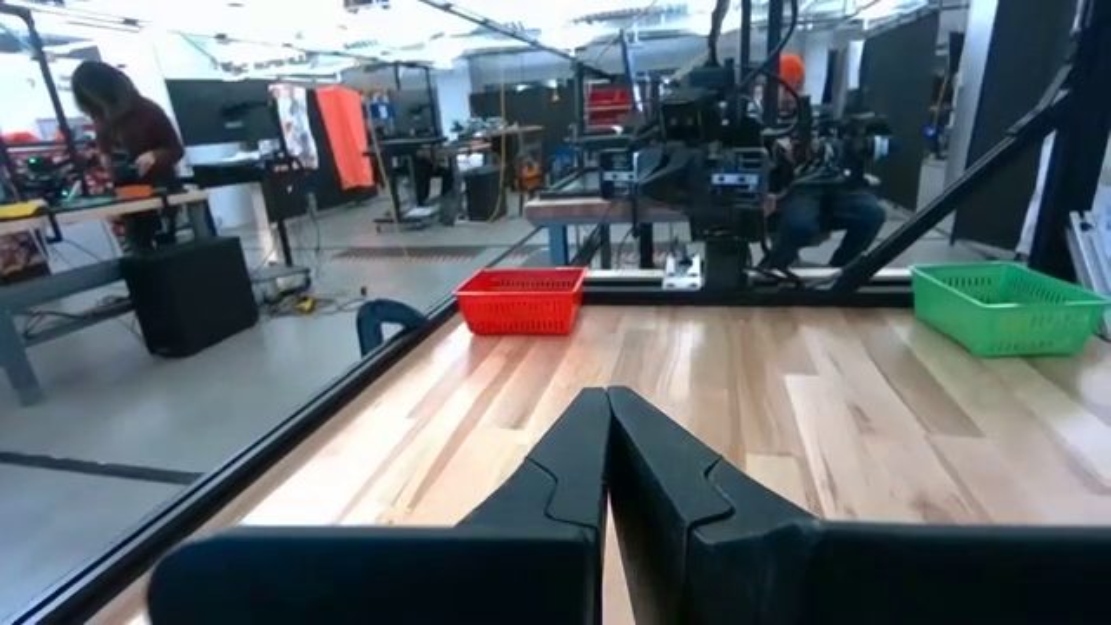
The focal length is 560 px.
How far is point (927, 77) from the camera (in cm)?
387.7
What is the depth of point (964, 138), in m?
3.606
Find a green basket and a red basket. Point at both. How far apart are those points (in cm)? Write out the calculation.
Green basket: pixel (1004, 309), depth ≈ 51.4 cm
Red basket: pixel (514, 301), depth ≈ 66.3 cm
Gap across the image ≈ 46.4 cm
Depth gap = 66.3 - 51.4 = 14.9 cm
Total distance = sqrt(gap across the image^2 + depth gap^2) = sqrt(46.4^2 + 14.9^2) = 48.7 cm
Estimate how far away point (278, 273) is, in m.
3.919
